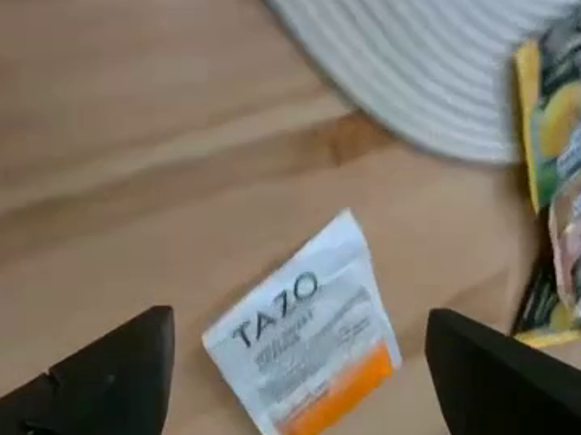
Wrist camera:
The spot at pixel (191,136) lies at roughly 14.1 centimetres from the camera.
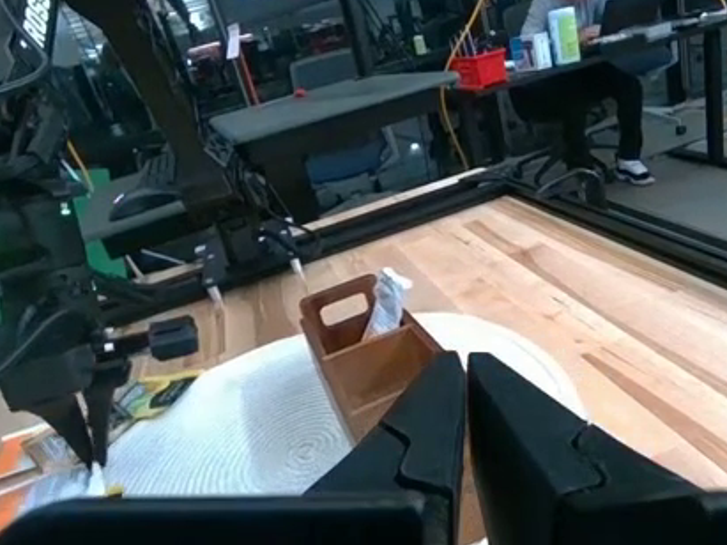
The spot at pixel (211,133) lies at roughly 71.7 centimetres from the camera.
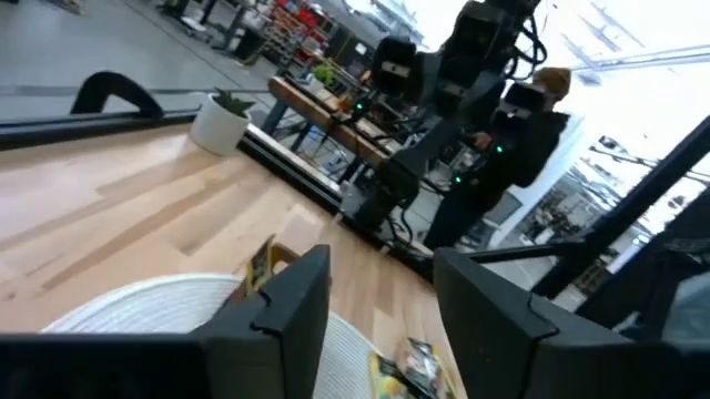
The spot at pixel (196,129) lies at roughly 57.4 centimetres from the camera.
